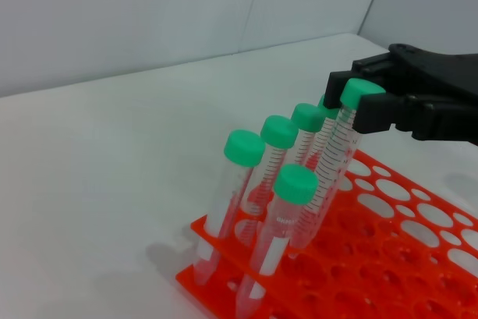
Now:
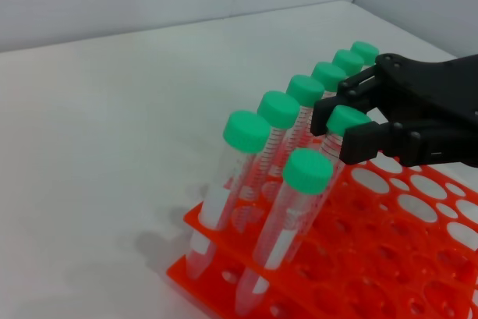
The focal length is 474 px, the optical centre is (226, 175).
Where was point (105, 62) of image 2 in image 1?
[121, 92]
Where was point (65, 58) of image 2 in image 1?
[85, 89]
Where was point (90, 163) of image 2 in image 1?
[107, 182]
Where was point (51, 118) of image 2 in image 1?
[71, 142]
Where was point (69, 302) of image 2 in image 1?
[86, 305]
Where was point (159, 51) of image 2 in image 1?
[171, 82]
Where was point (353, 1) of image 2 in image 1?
[358, 33]
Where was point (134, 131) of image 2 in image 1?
[147, 154]
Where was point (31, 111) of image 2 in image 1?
[54, 137]
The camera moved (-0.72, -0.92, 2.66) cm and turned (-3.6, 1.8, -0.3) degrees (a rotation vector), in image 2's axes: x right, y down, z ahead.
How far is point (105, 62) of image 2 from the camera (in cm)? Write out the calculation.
In image 1: (121, 92)
Lens distortion: small
With the camera's turn undone = (121, 92) rotated by (3.6, -1.8, 0.3) degrees = (104, 60)
Shift in y = 60 - 62 = -2 px, too small to triangulate
Estimated depth ~ 45.1 cm
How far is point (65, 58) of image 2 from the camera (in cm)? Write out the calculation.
In image 1: (85, 89)
Lens distortion: small
With the camera's turn undone = (85, 89) rotated by (3.6, -1.8, 0.3) degrees = (67, 56)
Shift in x = 67 - 65 = 2 px, too small to triangulate
Estimated depth ~ 43.4 cm
